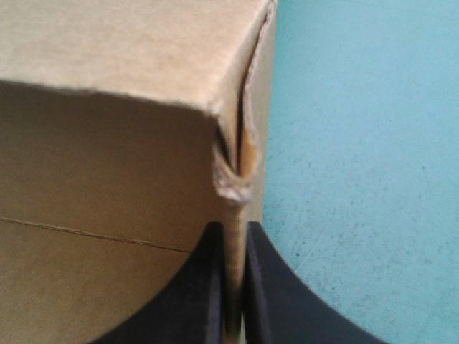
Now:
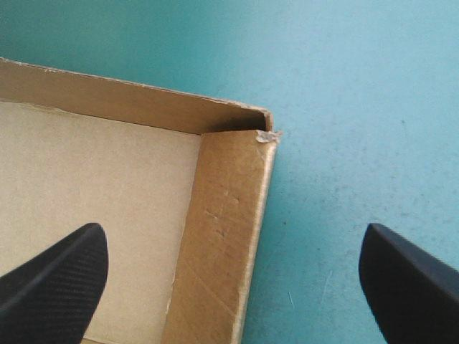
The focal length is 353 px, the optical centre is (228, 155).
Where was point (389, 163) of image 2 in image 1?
[411, 205]
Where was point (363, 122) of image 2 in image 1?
[385, 163]
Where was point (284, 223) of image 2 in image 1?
[296, 254]
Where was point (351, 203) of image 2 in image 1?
[370, 241]
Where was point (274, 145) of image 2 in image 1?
moved
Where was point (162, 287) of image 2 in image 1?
hidden
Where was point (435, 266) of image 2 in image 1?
on the gripper
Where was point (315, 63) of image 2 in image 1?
[339, 106]
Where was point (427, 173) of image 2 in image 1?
[451, 221]
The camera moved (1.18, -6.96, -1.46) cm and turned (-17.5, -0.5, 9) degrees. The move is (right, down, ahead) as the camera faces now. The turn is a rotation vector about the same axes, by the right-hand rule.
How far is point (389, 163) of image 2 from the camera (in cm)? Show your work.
Match in image 1: (411, 205)
Lens distortion: small
With the camera's turn undone = (411, 205) rotated by (17.5, 0.5, -9) degrees = (415, 66)
Parallax in y = 66 - 163 = -97 px
Pixels from centre = 66 - 155 = -89 px
Depth = (focal length * move down - pixels from centre * move ahead) / parallax = (353 * (-6.96) - (-89) * (-1.46)) / (-97) = (-2456.88 - 129.94) / (-97) = -2586.82 / (-97) = 26.7 cm
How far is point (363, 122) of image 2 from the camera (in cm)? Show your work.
Match in image 1: (385, 163)
Lens distortion: small
With the camera's turn undone = (385, 163) rotated by (17.5, 0.5, -9) degrees = (388, 26)
Parallax in y = 26 - 122 = -96 px
Pixels from centre = 26 - 155 = -129 px
Depth = (focal length * move down - pixels from centre * move ahead) / parallax = (353 * (-6.96) - (-129) * (-1.46)) / (-96) = (-2456.88 - 188.34) / (-96) = -2645.22 / (-96) = 27.6 cm
